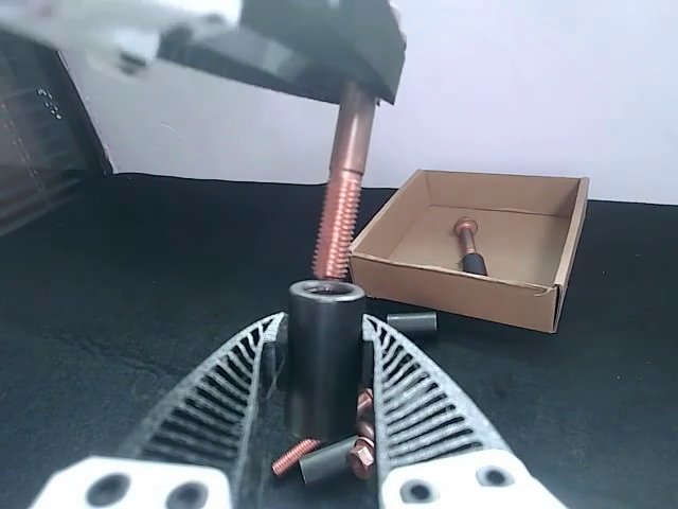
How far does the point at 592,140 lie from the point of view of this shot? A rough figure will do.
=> 42 centimetres
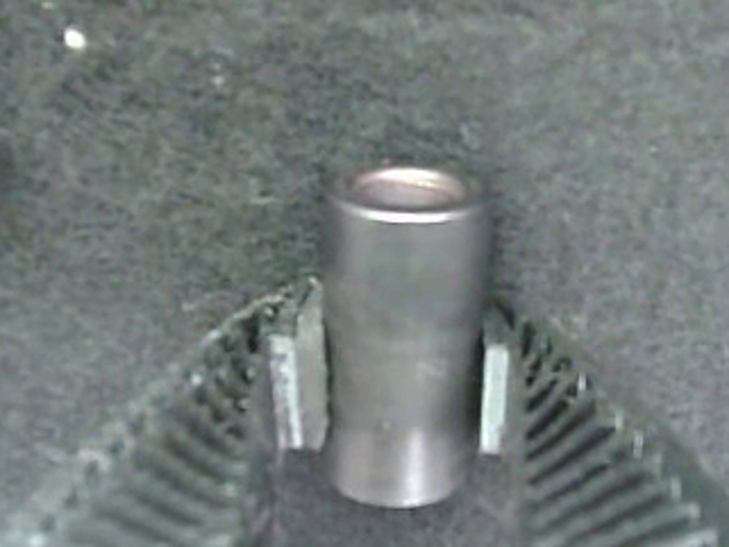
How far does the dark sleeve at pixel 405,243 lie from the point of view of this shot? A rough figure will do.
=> 10 centimetres
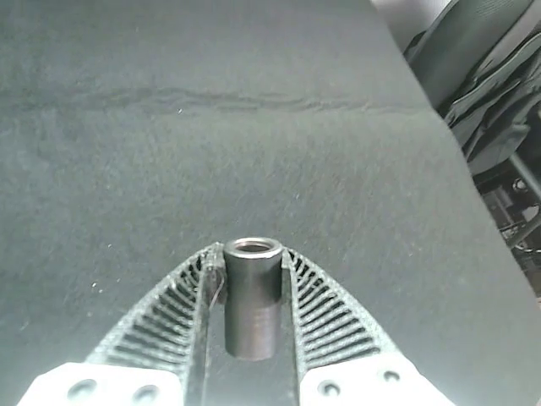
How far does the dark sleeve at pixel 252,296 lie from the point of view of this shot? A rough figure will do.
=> 13 centimetres
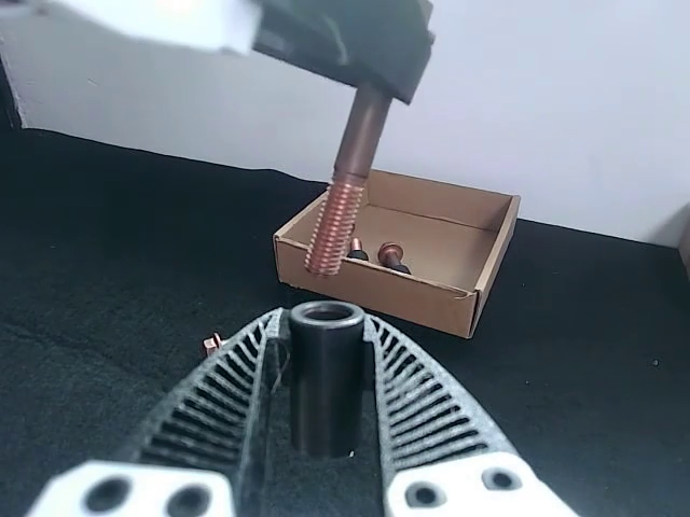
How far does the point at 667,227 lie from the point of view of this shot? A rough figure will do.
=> 42 centimetres
